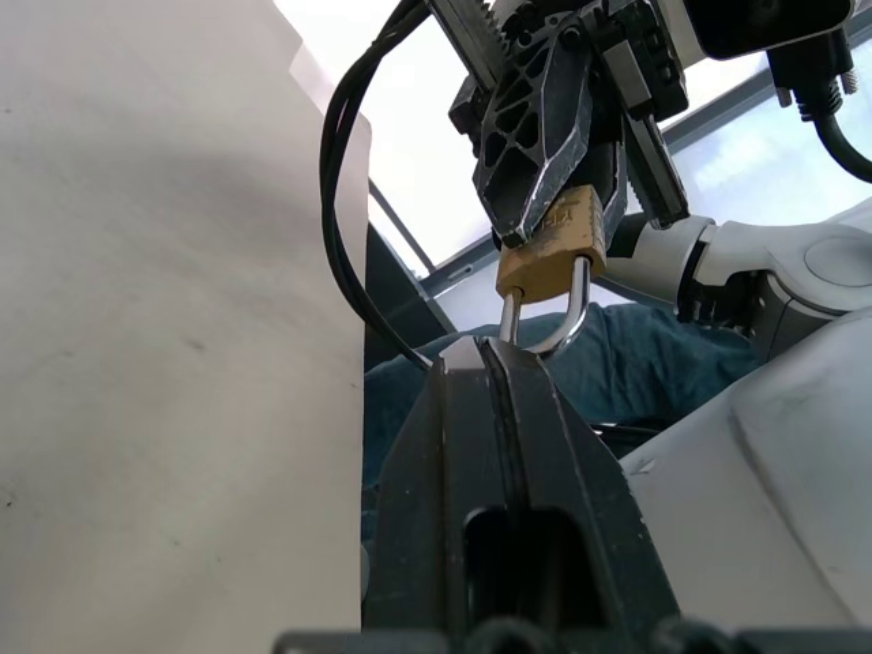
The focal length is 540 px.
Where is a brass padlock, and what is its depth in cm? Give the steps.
Location: (537, 269)
Endpoints: (498, 276), (601, 223)
Span in pixels = √((601 − 498)² + (276 − 223)²) = 116 px
Real span ≈ 2.5 cm
Distance from the camera = focal length × real span / span in pixels = 540 × 2.5 / 116 = 11.6 cm
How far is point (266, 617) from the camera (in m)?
0.192
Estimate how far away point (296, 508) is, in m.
0.233
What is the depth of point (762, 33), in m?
0.159
